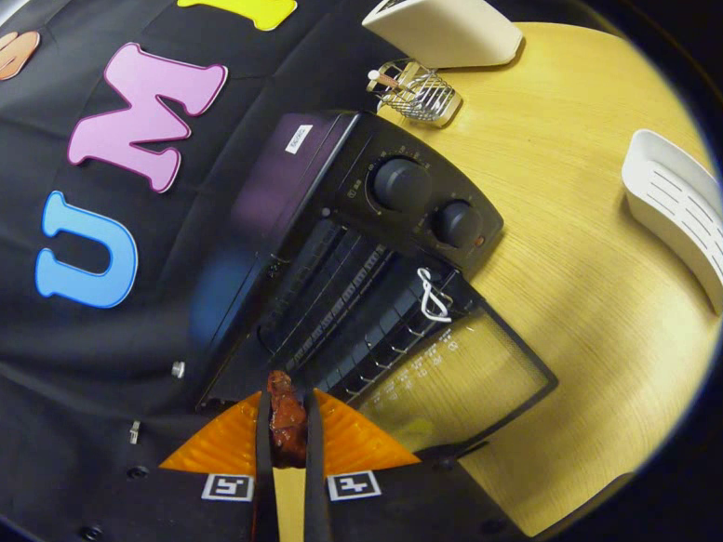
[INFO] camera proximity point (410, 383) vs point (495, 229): point (495, 229)
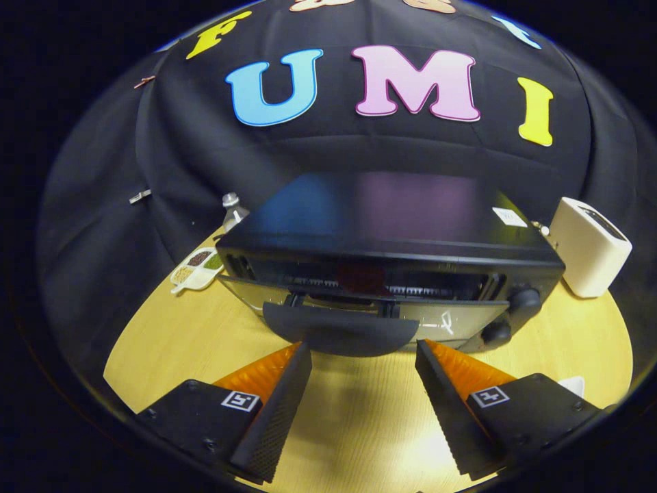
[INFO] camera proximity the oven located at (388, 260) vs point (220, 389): point (220, 389)
